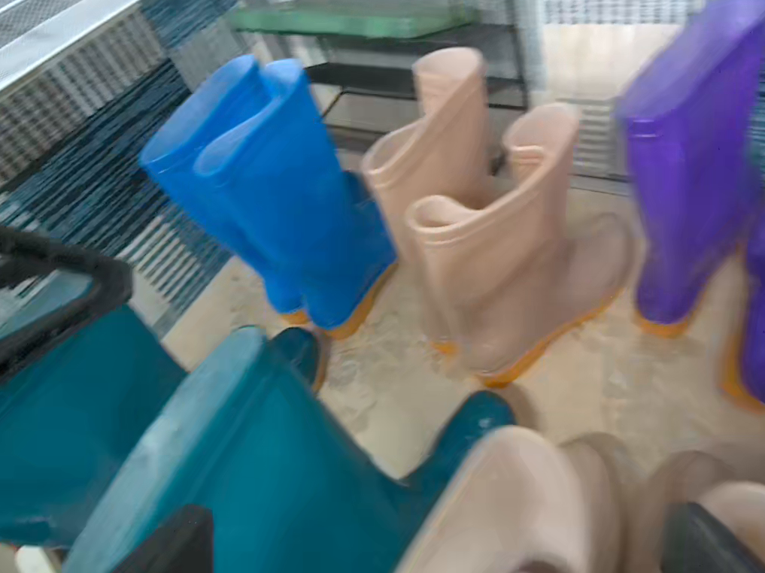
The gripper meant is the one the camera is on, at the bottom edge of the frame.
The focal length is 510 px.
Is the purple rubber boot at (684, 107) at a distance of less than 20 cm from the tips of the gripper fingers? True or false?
False
